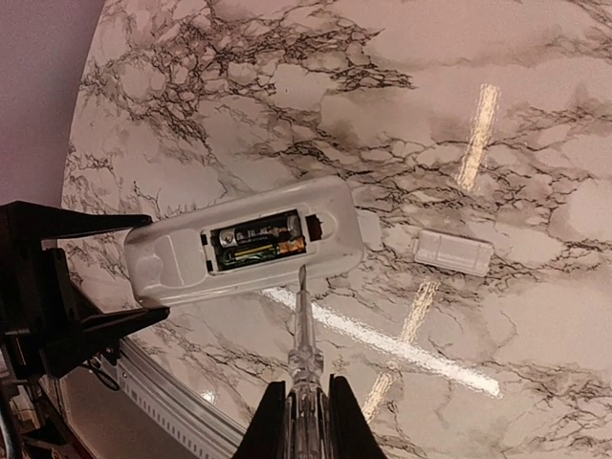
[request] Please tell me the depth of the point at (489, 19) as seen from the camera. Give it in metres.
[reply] 0.188 m
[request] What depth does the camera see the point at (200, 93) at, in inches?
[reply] 12.6 in
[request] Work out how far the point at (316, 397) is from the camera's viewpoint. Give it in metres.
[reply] 0.083 m
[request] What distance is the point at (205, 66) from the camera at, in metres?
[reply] 0.315 m
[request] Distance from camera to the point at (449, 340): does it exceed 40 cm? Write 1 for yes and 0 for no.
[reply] 0
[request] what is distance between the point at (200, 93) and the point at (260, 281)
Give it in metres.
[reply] 0.250 m
